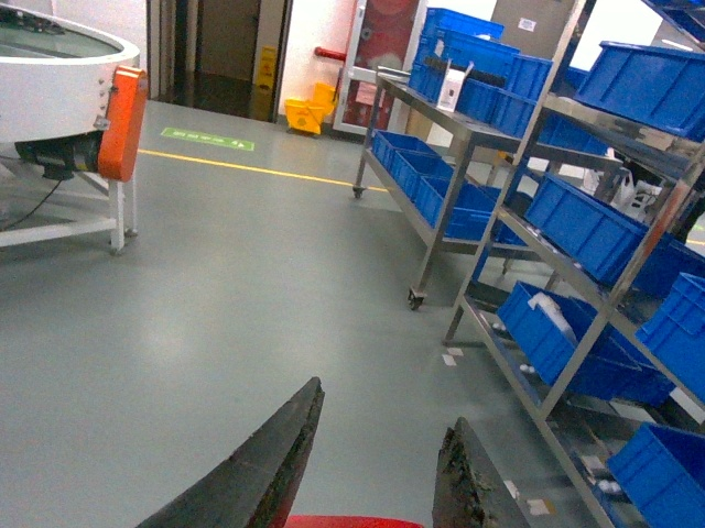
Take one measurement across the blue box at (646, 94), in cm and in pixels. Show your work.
True size ≈ 18.7 cm
Endpoints: (638, 121), (660, 48)
Size in the image = √((660 − 638)² + (121 − 48)²) = 76 px
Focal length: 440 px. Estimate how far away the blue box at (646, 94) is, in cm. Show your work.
Depth = focal length × true size / size in the image = 440 × 18.7 / 76 = 108.3 cm
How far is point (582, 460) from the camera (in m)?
1.23
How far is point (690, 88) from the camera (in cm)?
104.5
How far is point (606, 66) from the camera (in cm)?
129.2
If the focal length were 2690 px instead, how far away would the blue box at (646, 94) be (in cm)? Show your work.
Depth = focal length × true size / size in the image = 2690 × 18.7 / 76 = 661.9 cm
